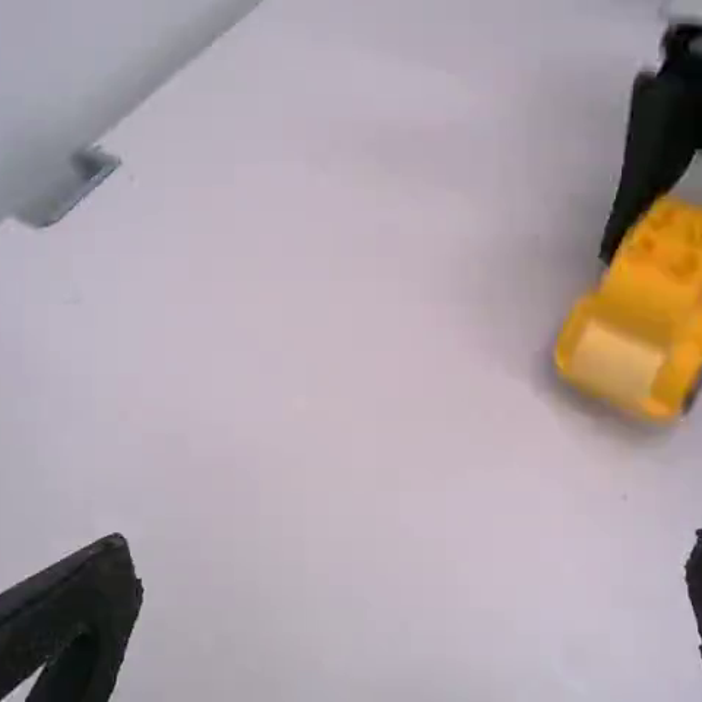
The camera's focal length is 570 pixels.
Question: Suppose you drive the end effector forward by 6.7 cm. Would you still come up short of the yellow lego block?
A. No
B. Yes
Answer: B.

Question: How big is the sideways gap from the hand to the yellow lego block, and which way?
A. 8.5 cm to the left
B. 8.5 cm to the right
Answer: B.

